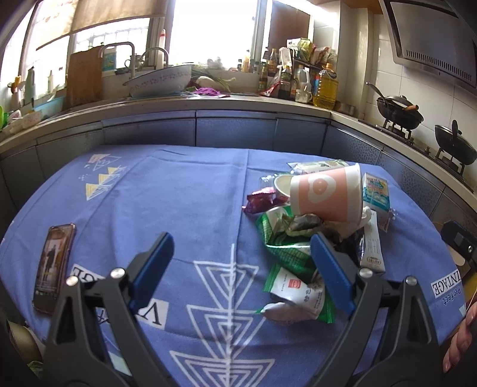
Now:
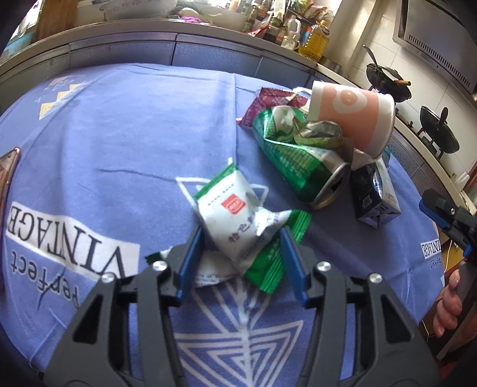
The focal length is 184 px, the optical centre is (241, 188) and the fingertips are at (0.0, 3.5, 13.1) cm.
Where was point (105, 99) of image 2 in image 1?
[140, 191]
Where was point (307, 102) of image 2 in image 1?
[288, 199]
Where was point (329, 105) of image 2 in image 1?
[305, 199]
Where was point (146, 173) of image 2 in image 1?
[174, 257]
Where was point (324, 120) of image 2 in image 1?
[306, 213]
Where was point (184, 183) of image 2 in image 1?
[198, 265]
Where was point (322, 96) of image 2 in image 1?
[299, 191]
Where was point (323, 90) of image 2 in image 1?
[298, 186]
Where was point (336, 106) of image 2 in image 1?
[310, 198]
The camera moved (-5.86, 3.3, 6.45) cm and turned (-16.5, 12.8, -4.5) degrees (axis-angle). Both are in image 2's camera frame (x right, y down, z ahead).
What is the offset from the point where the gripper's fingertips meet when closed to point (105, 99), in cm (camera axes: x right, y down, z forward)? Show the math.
In image 1: (140, 191)
Lens distortion: too large to triangulate
Depth: about 18.6 cm
Right of the camera: about -19.4 cm
Down from the camera: about -12.7 cm
From the fingertips = (right, down, depth) - fingertips = (-19.4, -12.7, 18.6) - (0.0, 3.5, 13.1) = (-19.4, -16.2, 5.5) cm
Between the fingers? no
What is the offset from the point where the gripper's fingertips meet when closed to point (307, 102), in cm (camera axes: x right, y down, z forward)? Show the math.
In image 1: (288, 199)
Lens distortion: too large to triangulate
Depth: about 17.8 cm
Right of the camera: about 7.3 cm
Down from the camera: about -9.5 cm
From the fingertips = (right, down, depth) - fingertips = (7.3, -9.5, 17.8) - (0.0, 3.5, 13.1) = (7.3, -13.0, 4.7) cm
Between the fingers? no
